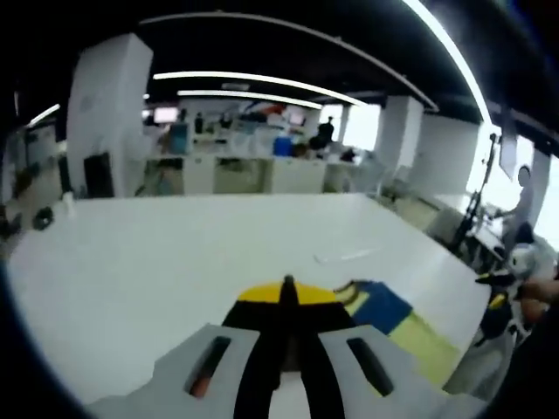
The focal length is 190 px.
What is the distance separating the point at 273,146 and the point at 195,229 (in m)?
2.049

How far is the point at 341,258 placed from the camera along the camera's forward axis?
626 millimetres

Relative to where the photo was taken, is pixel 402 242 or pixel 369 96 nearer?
pixel 402 242

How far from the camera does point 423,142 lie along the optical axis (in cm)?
384.4

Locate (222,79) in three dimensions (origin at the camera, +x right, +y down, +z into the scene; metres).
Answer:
(-1.917, -3.715, 4.387)

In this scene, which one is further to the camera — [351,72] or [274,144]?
[351,72]

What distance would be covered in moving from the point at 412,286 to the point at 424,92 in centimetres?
470.3

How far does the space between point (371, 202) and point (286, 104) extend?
16.330 ft

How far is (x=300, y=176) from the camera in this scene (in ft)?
8.361

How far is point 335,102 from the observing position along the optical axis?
5293 mm

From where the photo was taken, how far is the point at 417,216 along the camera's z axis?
3.026m

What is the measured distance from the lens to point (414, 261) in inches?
24.66

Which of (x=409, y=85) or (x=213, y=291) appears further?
(x=409, y=85)

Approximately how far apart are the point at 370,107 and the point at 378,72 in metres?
1.778

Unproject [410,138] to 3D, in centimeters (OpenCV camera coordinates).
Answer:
(299.2, -160.4, 357.2)

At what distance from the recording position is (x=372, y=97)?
14.080 ft

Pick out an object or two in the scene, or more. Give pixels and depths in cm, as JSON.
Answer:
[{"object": "strip", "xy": [349, 255], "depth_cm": 64.8}]

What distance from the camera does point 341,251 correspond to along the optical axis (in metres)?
0.662
